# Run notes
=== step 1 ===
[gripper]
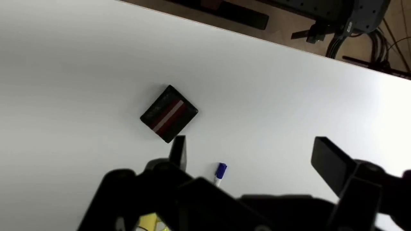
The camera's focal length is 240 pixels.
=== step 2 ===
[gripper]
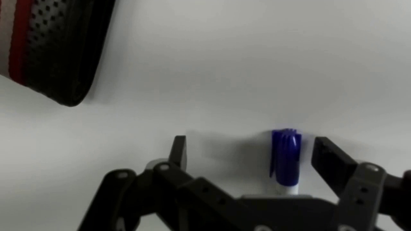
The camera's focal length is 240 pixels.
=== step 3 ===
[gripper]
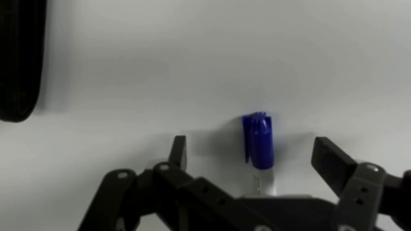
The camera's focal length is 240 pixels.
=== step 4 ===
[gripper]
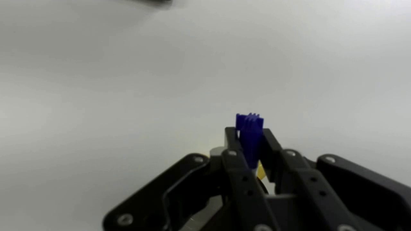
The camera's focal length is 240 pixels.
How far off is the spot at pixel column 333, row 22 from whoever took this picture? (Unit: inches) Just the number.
12.4

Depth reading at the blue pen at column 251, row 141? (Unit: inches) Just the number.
6.1

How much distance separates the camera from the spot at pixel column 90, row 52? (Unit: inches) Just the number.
10.8

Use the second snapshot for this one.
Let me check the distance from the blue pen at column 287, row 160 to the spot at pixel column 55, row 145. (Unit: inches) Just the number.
7.3

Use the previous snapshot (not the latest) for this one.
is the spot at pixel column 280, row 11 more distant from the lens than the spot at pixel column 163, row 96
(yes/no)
no

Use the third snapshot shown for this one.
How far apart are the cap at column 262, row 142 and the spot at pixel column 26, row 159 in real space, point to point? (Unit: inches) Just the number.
6.8

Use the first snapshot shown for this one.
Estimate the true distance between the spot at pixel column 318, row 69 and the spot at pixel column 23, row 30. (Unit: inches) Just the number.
25.1

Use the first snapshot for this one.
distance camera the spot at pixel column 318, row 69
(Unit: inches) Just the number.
21.3

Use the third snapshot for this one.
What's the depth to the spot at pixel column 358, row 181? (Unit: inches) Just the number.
3.8

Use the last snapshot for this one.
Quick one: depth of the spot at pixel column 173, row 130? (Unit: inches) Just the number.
11.0

